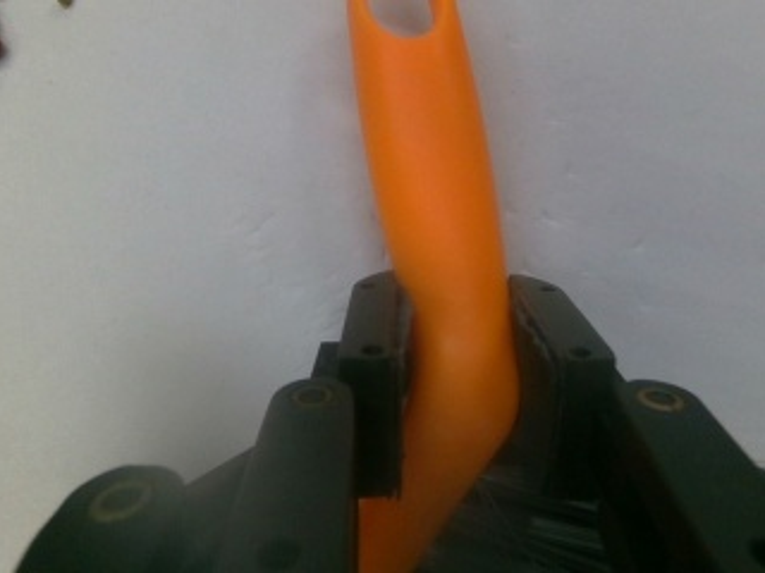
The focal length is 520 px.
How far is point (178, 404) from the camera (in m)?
0.109
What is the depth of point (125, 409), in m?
0.110
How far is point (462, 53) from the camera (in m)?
0.093
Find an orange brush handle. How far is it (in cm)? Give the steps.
Position in the image: (426, 142)
Endpoints: (429, 32), (439, 529)
Size in pixels = √((439 − 429)² + (529 − 32)²) = 497 px
Actual size ≈ 8.4 cm
Depth = focal length × actual size ÷ size in pixels = 520 × 8.4 ÷ 497 = 8.8 cm
